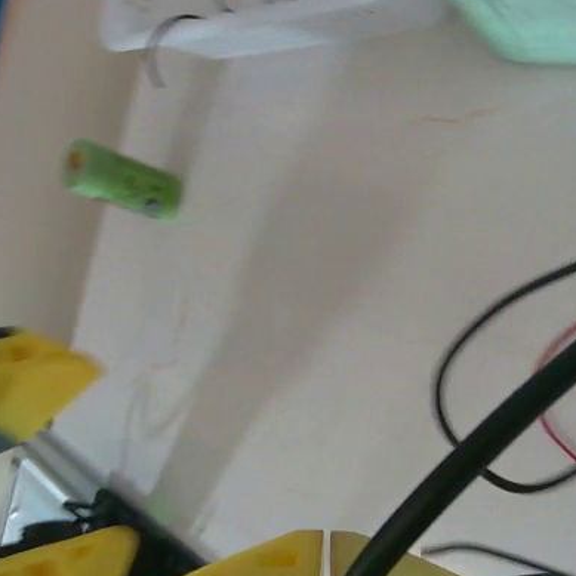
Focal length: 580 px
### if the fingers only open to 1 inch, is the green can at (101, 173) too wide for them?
Yes

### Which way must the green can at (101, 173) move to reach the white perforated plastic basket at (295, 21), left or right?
right

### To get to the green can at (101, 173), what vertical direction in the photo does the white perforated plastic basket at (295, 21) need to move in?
down

